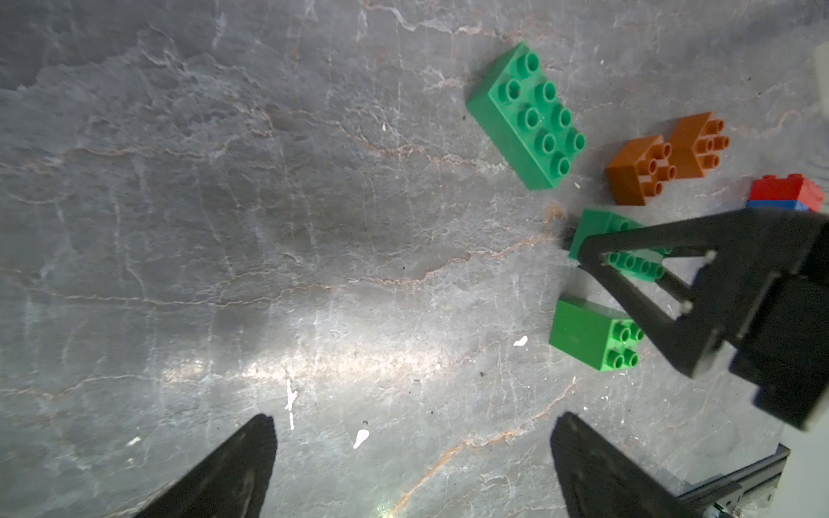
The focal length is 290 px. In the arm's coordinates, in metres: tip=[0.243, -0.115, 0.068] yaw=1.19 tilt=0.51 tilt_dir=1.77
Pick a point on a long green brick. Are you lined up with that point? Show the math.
Long green brick: pixel (516, 106)
Going straight down, the gripper lands at: (361, 344)
Offset right in the picture: about 0.076 m
Offset up in the picture: about 0.109 m
Picture right, in the arm's axes = (cos(yaw), sin(yaw)) = (cos(1.19), sin(1.19)) = (0.372, 0.928)
Picture up, in the arm's axes = (-sin(yaw), cos(yaw)) = (-0.928, 0.372)
Move = offset right * picture right + offset up * picture up = 0.076 * (0.372, 0.928) + 0.109 * (-0.928, 0.372) = (-0.073, 0.111) m
New position = tip + move = (0.243, -0.115) + (-0.073, 0.111) = (0.170, -0.004) m
Length of the move = sqrt((-0.073)^2 + 0.111^2) = 0.133 m
Lined up (within 0.02 m)? 0.133 >= 0.02, so no
